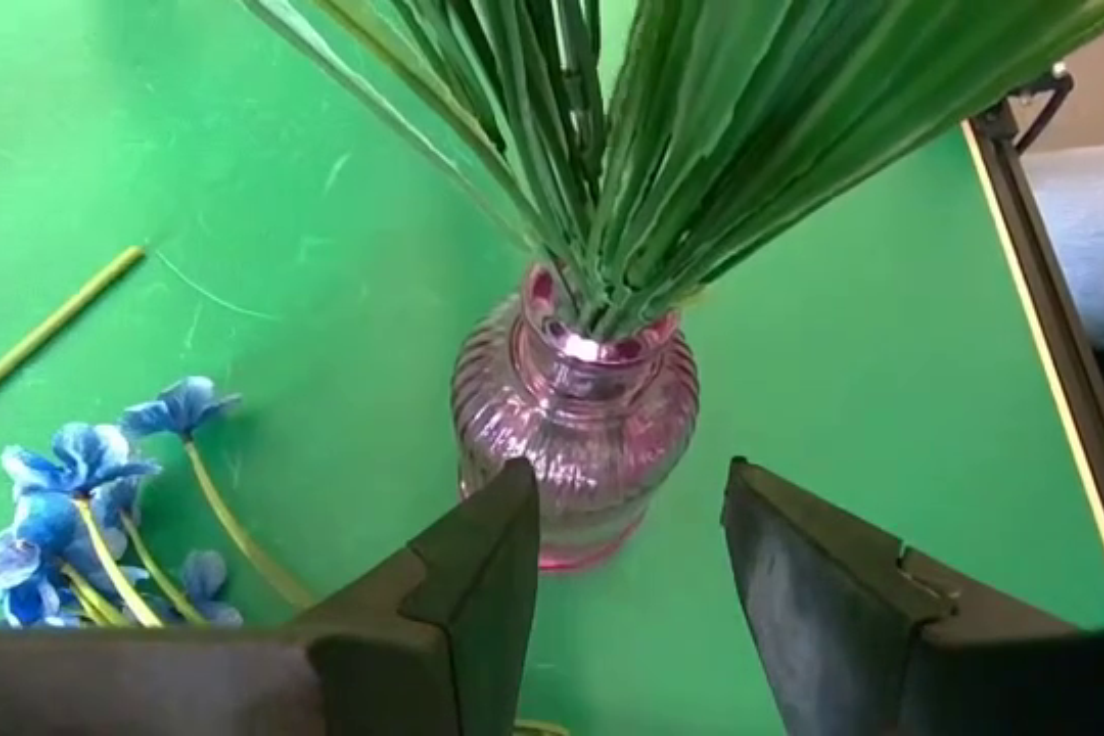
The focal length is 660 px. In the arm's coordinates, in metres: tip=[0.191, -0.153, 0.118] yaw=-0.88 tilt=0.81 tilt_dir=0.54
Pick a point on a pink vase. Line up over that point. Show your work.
Pink vase: pixel (575, 418)
Spot straight below the gripper: (550, 591)
Gap right in the image ≈ -0.007 m (measured parallel to the ground, though from here the point appears right of the landing spot)
Gap up in the image ≈ 0.021 m
Image right, in the arm's axes = (cos(yaw), sin(yaw)) = (cos(-0.88), sin(-0.88)) = (0.637, -0.771)
Image up, in the arm's axes = (-sin(yaw), cos(yaw)) = (0.771, 0.637)
Move = gap right * image right + gap up * image up = -0.007 * (0.637, -0.771) + 0.021 * (0.771, 0.637) = (0.012, 0.019) m
Target = tip + move = (0.191, -0.153) + (0.012, 0.019) = (0.203, -0.134) m
Distance to move = sqrt(0.012^2 + 0.019^2) = 0.022 m
Lined up before the move (within 0.02 m)? 0.022 >= 0.02, so no
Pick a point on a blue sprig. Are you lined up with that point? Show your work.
Blue sprig: pixel (82, 501)
Spot straight below the gripper: (550, 591)
Gap right in the image ≈ -0.128 m
Gap up in the image ≈ 0.014 m
Image right, in the arm's axes = (cos(yaw), sin(yaw)) = (cos(-0.88), sin(-0.88)) = (0.637, -0.771)
Image up, in the arm's axes = (-sin(yaw), cos(yaw)) = (0.771, 0.637)
Move = gap right * image right + gap up * image up = -0.128 * (0.637, -0.771) + 0.014 * (0.771, 0.637) = (-0.071, 0.108) m
Target = tip + move = (0.191, -0.153) + (-0.071, 0.108) = (0.120, -0.045) m
Distance to move = sqrt((-0.071)^2 + 0.108^2) = 0.129 m
Lined up (within 0.02 m)? 0.129 >= 0.02, so no
